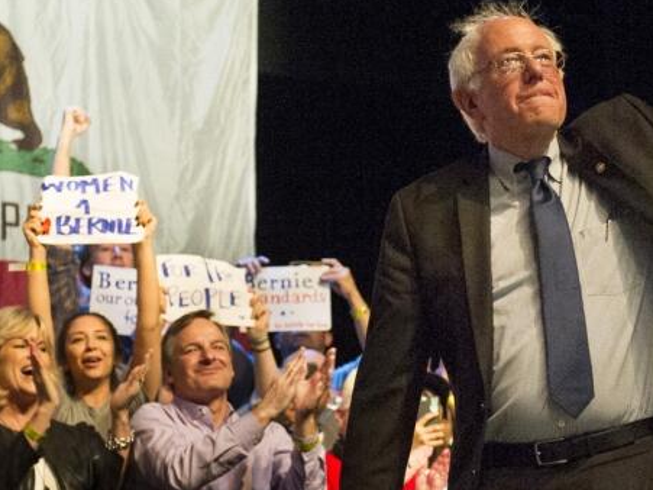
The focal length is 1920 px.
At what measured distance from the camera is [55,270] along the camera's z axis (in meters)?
6.60

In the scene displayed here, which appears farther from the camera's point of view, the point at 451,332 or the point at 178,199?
the point at 178,199

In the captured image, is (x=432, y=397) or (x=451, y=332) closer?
(x=451, y=332)

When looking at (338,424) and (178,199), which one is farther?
(178,199)

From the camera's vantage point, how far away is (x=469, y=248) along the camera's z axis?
3.12 meters

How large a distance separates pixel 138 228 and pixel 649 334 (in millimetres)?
3144

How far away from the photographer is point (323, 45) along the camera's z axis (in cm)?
821

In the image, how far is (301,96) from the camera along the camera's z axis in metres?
8.27

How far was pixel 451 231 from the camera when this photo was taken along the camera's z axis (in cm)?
316

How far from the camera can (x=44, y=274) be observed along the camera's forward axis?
593cm

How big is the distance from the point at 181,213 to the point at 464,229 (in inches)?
180

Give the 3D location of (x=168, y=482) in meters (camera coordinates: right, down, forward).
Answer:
(-0.39, 0.59, 4.80)

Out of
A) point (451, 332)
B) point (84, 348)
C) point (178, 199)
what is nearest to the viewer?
point (451, 332)

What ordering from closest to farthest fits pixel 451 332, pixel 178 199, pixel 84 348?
1. pixel 451 332
2. pixel 84 348
3. pixel 178 199

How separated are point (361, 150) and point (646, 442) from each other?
5439 mm

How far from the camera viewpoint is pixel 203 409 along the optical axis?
5061 mm

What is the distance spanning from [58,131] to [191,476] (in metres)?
2.96

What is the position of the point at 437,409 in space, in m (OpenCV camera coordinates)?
(0.33, 0.49, 5.68)

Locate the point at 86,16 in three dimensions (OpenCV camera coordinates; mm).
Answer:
(-936, -890, 7571)

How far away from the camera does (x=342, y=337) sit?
324 inches

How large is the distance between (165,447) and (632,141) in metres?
2.02

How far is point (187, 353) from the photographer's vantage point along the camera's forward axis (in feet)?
16.6

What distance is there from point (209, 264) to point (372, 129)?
231cm
